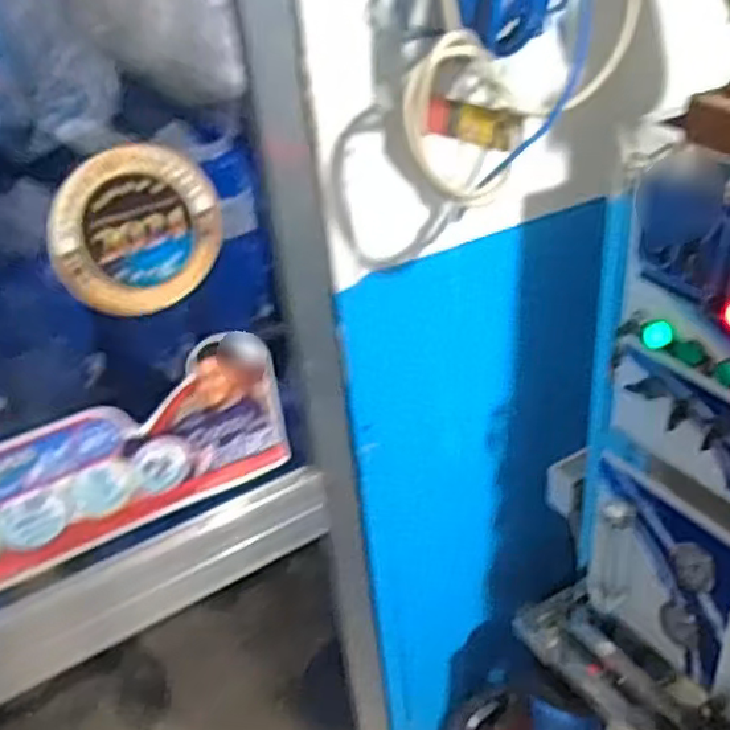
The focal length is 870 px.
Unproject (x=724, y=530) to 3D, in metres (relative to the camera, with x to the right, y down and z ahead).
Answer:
(0.404, 0.185, 0.926)

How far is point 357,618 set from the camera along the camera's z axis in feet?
3.907

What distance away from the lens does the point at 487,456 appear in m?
1.224

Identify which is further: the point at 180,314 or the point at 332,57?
the point at 180,314

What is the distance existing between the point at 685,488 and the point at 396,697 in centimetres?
62.0

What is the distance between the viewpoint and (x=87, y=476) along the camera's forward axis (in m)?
0.887

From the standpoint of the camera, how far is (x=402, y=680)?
1.322 metres

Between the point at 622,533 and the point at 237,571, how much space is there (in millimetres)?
488

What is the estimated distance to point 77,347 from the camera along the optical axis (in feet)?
5.593

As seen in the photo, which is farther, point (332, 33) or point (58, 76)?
point (58, 76)

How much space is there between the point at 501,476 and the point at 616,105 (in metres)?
0.518

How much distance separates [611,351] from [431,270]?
22.8cm

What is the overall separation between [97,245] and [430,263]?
376mm

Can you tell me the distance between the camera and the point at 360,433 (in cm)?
105.6

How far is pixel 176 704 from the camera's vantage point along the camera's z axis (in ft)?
6.185

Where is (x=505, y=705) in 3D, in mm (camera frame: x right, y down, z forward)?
(233, 567, 1374)

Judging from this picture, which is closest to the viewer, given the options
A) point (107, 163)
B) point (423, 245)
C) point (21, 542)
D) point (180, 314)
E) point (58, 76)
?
point (107, 163)

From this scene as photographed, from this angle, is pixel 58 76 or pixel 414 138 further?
pixel 58 76

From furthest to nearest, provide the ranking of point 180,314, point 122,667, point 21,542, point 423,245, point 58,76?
point 122,667, point 180,314, point 58,76, point 423,245, point 21,542

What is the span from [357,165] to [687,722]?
0.795 metres

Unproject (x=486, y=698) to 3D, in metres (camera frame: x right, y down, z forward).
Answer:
(0.208, 0.578, 1.436)

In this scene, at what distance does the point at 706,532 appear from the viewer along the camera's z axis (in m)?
0.954

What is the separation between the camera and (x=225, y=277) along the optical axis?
5.655 ft
